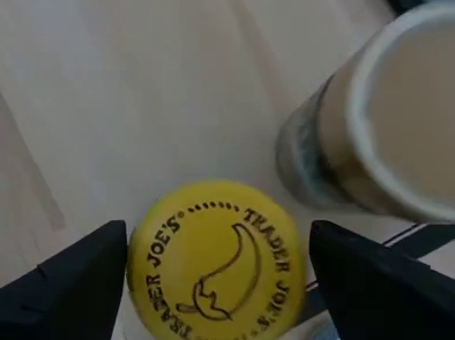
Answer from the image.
Q: Calling sorted(objects, key=lambda o: o.y) on pixel coordinates with y pointing down, which is last, the tan-lidded jar at (434, 103) or the yellow-lidded jar at (215, 271)?
1. the tan-lidded jar
2. the yellow-lidded jar
A: 2
Q: If this photo were rotated a quarter turn clockwise, would the tan-lidded jar at (434, 103) end up below or above the yellow-lidded jar at (215, 271)?
1. below
2. above
A: 1
Q: Which way would a fan aimed from the tan-lidded jar at (434, 103) at the yellow-lidded jar at (215, 271) push the air, right or left as seen by the camera?
1. right
2. left
A: 2
Q: Which side of the photo, top or bottom, should a crop start from so that the yellow-lidded jar at (215, 271) disappears before the tan-lidded jar at (434, 103)?
1. top
2. bottom
A: 2
